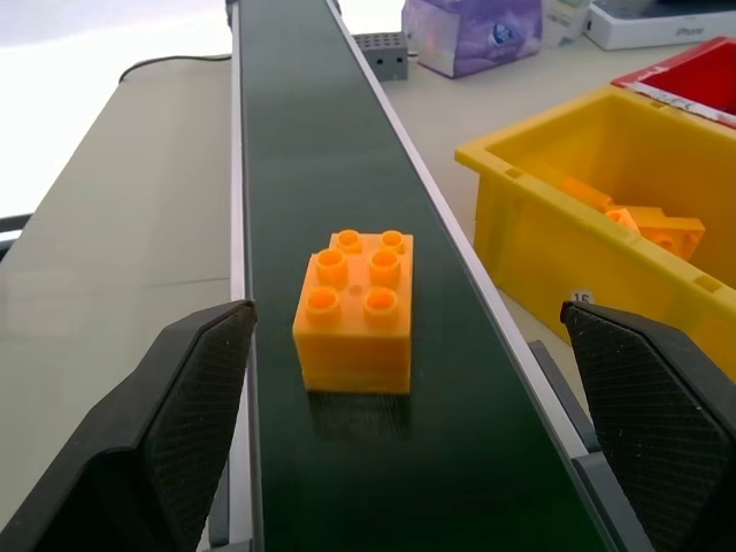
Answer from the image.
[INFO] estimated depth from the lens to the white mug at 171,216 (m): not visible
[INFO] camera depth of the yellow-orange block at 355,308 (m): 0.122
